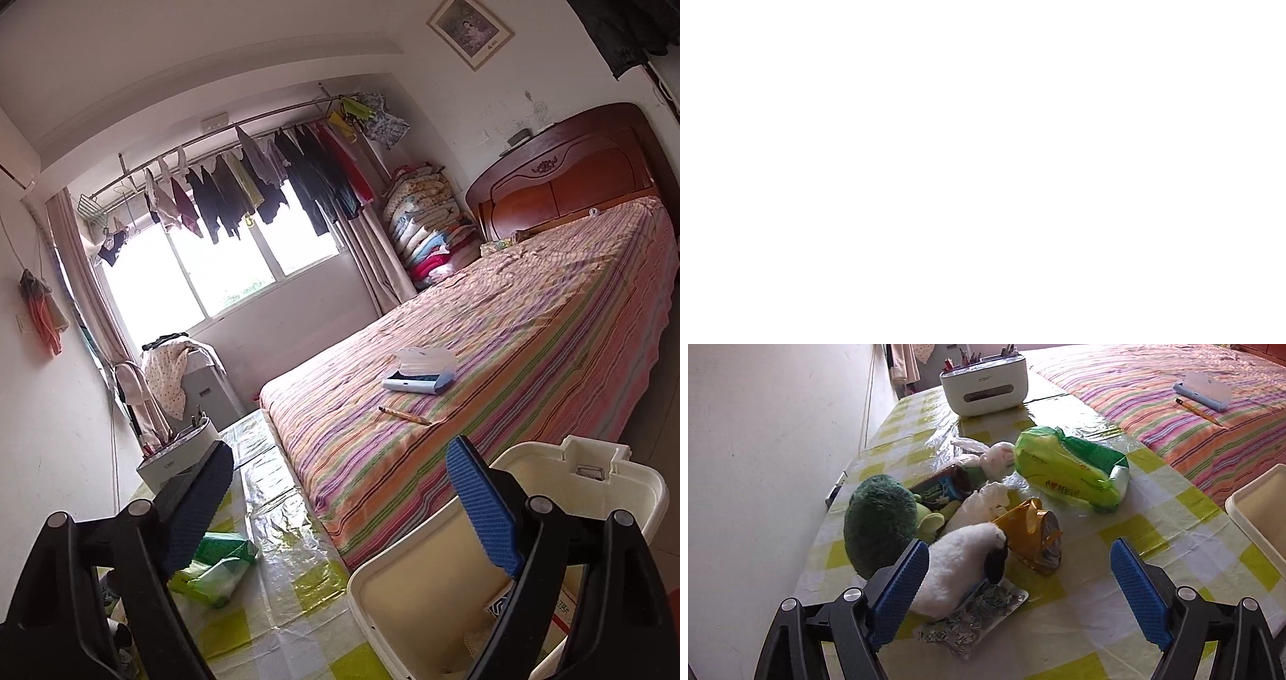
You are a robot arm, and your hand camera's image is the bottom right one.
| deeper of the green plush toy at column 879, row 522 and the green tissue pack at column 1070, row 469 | the green tissue pack |
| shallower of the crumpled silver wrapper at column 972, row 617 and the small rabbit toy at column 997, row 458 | the crumpled silver wrapper |
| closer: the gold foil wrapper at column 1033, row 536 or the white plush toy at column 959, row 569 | the white plush toy |
